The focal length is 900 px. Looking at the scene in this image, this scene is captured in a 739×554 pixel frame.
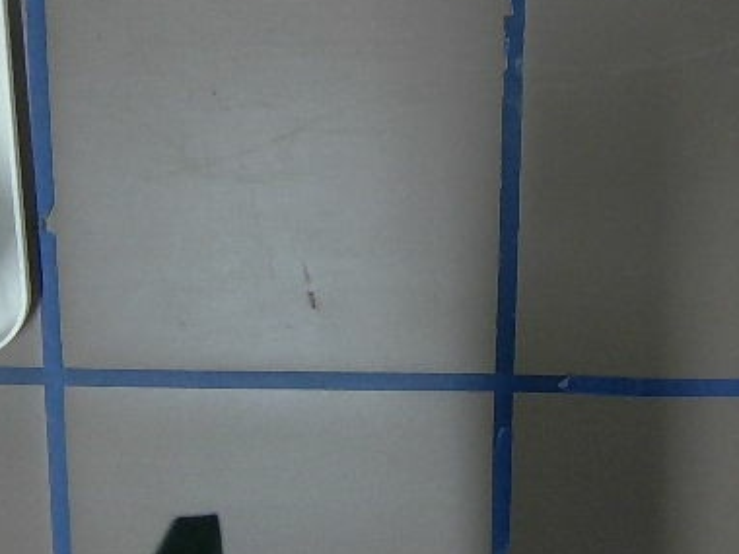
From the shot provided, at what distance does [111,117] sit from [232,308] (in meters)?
0.116

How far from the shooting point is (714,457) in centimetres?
48.6

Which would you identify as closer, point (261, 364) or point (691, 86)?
point (691, 86)

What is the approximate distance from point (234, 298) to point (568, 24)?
0.732 feet

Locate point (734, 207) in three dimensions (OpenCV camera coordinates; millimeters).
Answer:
(188, -36, 453)

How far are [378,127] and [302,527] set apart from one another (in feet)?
0.737

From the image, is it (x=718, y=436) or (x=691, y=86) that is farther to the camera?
(x=718, y=436)

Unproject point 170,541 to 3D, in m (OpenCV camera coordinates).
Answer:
(-0.030, 0.040, 0.142)

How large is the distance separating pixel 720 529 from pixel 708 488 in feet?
0.082

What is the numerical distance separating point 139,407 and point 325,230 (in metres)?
0.141

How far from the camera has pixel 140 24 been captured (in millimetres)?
453

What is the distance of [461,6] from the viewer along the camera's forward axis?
1.440 feet

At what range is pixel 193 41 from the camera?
45.3 cm

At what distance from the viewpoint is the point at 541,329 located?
0.476 m

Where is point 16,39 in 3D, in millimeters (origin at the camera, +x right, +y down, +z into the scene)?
(-178, -120, 459)

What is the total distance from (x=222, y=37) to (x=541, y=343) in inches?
8.99

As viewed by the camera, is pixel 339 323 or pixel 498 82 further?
pixel 339 323

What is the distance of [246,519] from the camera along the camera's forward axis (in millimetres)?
513

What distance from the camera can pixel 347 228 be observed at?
0.470 m

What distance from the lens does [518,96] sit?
0.447 metres

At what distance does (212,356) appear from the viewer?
19.36 inches
